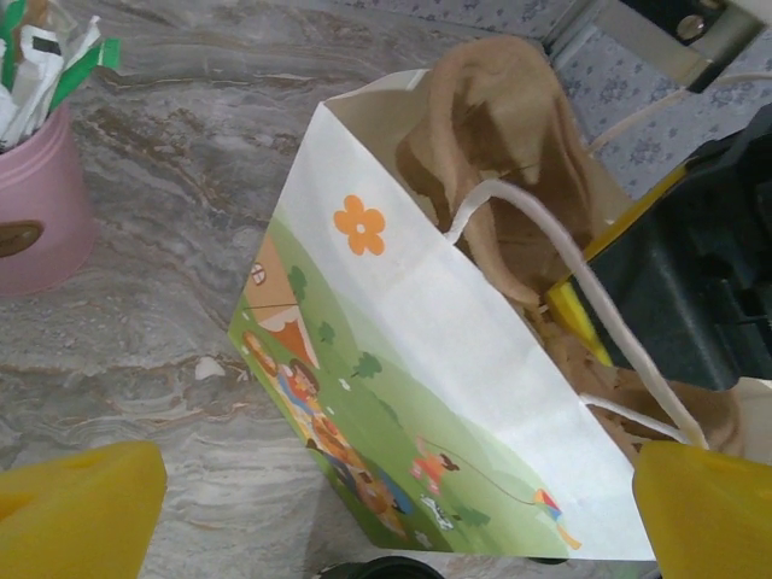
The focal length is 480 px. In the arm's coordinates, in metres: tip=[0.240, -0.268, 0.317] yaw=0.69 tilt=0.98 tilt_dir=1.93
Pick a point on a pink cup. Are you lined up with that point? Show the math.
Pink cup: pixel (46, 214)
Spot straight below the gripper: (217, 505)
Error right in the image: about -0.132 m
Error up in the image: about 0.151 m
Image right, in the arm's axes = (cos(yaw), sin(yaw)) = (cos(0.69), sin(0.69)) = (0.771, 0.637)
Image up, in the arm's axes = (-sin(yaw), cos(yaw)) = (-0.637, 0.771)
Move = error right * image right + error up * image up = -0.132 * (0.771, 0.637) + 0.151 * (-0.637, 0.771) = (-0.198, 0.032) m
Target = tip + move = (0.240, -0.268) + (-0.198, 0.032) = (0.042, -0.236) m
Length of the move = sqrt((-0.198)^2 + 0.032^2) = 0.201 m
Lined up (within 0.02 m)? 0.201 >= 0.02, so no
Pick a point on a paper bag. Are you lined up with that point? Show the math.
Paper bag: pixel (436, 413)
Spot straight below the gripper: (217, 505)
Error right in the image: about 0.067 m
Error up in the image: about 0.036 m
Image right, in the arm's axes = (cos(yaw), sin(yaw)) = (cos(0.69), sin(0.69)) = (0.771, 0.637)
Image up, in the arm's axes = (-sin(yaw), cos(yaw)) = (-0.637, 0.771)
Move = error right * image right + error up * image up = 0.067 * (0.771, 0.637) + 0.036 * (-0.637, 0.771) = (0.029, 0.070) m
Target = tip + move = (0.240, -0.268) + (0.029, 0.070) = (0.269, -0.198) m
Length of the move = sqrt(0.029^2 + 0.070^2) = 0.076 m
Lined up (within 0.02 m)? 0.076 >= 0.02, so no
